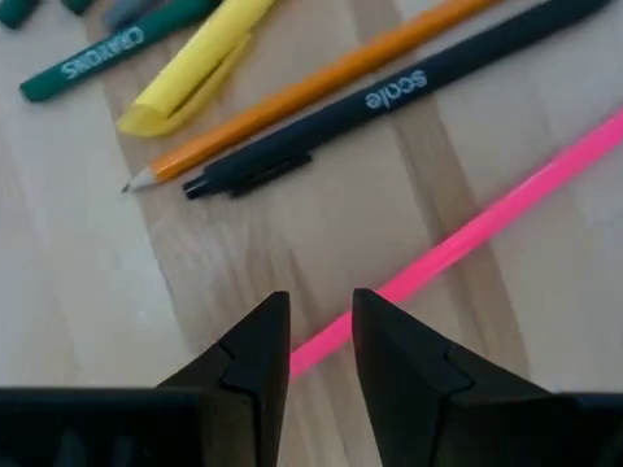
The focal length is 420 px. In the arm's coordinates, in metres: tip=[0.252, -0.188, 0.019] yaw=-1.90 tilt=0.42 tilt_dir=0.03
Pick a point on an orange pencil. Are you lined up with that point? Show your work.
Orange pencil: at (319, 86)
Going straight down, the gripper lands at: (329, 299)
Error right in the image ≈ -0.001 m
Error up in the image ≈ 0.069 m
Image right, in the arm's axes = (cos(yaw), sin(yaw)) = (cos(-1.90), sin(-1.90)) = (-0.323, -0.946)
Image up, in the arm's axes = (-sin(yaw), cos(yaw)) = (0.946, -0.323)
Move = error right × image right + error up × image up = -0.001 × (-0.323, -0.946) + 0.069 × (0.946, -0.323) = (0.066, -0.021) m
Target = tip + move = (0.252, -0.188) + (0.066, -0.021) = (0.318, -0.209) m
Distance to move = √(0.066² + (-0.021)²) = 0.069 m
Lined up (within 0.02 m)? 0.069 ≥ 0.02, so no
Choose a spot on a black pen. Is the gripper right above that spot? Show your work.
Black pen: at (412, 95)
Going straight down, the gripper lands at: (329, 299)
Error right in the image ≈ 0.026 m
Error up in the image ≈ 0.064 m
Image right, in the arm's axes = (cos(yaw), sin(yaw)) = (cos(-1.90), sin(-1.90)) = (-0.323, -0.946)
Image up, in the arm's axes = (-sin(yaw), cos(yaw)) = (0.946, -0.323)
Move = error right × image right + error up × image up = 0.026 × (-0.323, -0.946) + 0.064 × (0.946, -0.323) = (0.052, -0.045) m
Target = tip + move = (0.252, -0.188) + (0.052, -0.045) = (0.304, -0.233) m
Distance to move = √(0.052² + (-0.045)²) = 0.069 m
Lined up (within 0.02 m)? 0.069 ≥ 0.02, so no
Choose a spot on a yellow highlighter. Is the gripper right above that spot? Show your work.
Yellow highlighter: at (196, 65)
Going straight down, the gripper lands at: (329, 299)
Error right in the image ≈ -0.042 m
Error up in the image ≈ 0.077 m
Image right, in the arm's axes = (cos(yaw), sin(yaw)) = (cos(-1.90), sin(-1.90)) = (-0.323, -0.946)
Image up, in the arm's axes = (-sin(yaw), cos(yaw)) = (0.946, -0.323)
Move = error right × image right + error up × image up = -0.042 × (-0.323, -0.946) + 0.077 × (0.946, -0.323) = (0.086, 0.015) m
Target = tip + move = (0.252, -0.188) + (0.086, 0.015) = (0.338, -0.173) m
Distance to move = √(0.086² + 0.015²) = 0.087 m
Lined up (within 0.02 m)? 0.087 ≥ 0.02, so no
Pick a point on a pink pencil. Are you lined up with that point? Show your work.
Pink pencil: at (489, 222)
Going straight down, the gripper lands at: (329, 299)
Error right in the image ≈ 0.049 m
Error up in the image ≈ 0.025 m
Image right, in the arm's axes = (cos(yaw), sin(yaw)) = (cos(-1.90), sin(-1.90)) = (-0.323, -0.946)
Image up, in the arm's axes = (-sin(yaw), cos(yaw)) = (0.946, -0.323)
Move = error right × image right + error up × image up = 0.049 × (-0.323, -0.946) + 0.025 × (0.946, -0.323) = (0.008, -0.054) m
Target = tip + move = (0.252, -0.188) + (0.008, -0.054) = (0.260, -0.242) m
Distance to move = √(0.008² + (-0.054)²) = 0.055 m
Lined up (within 0.02 m)? 0.055 ≥ 0.02, so no
